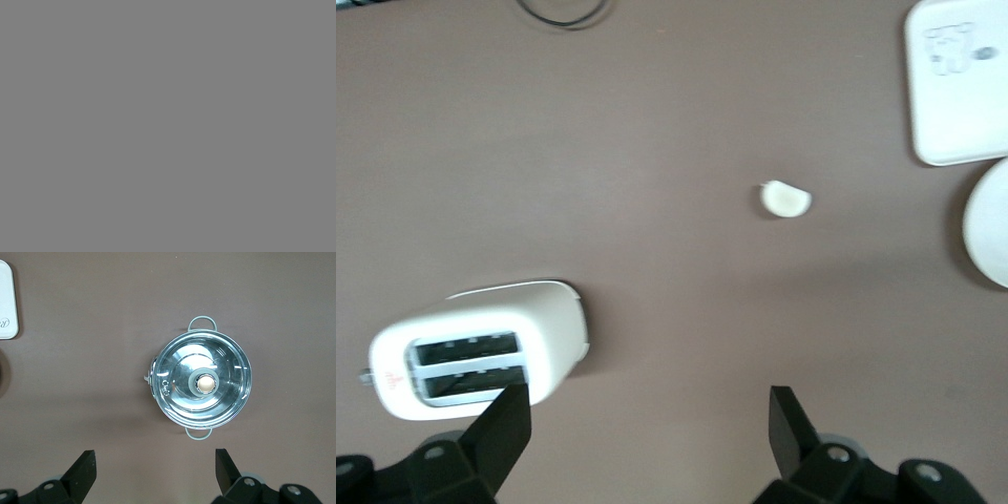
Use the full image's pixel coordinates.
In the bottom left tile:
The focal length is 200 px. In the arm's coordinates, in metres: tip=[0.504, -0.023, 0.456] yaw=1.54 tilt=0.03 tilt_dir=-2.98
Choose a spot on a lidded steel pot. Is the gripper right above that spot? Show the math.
Lidded steel pot: pixel (201, 384)
Going straight down, the gripper lands at: (164, 390)
Error right in the image ≈ 0.083 m
Error up in the image ≈ 0.023 m
Image right, in the arm's axes = (cos(yaw), sin(yaw)) = (cos(1.54), sin(1.54)) = (0.031, 1.000)
Image up, in the arm's axes = (-sin(yaw), cos(yaw)) = (-1.000, 0.031)
Move = error right * image right + error up * image up = 0.083 * (0.031, 1.000) + 0.023 * (-1.000, 0.031) = (-0.020, 0.084) m
New position = tip + move = (0.504, -0.023) + (-0.020, 0.084) = (0.484, 0.061) m
Length of the move = sqrt((-0.020)^2 + 0.084^2) = 0.086 m
Lined up (within 0.02 m)? 0.086 >= 0.02, so no
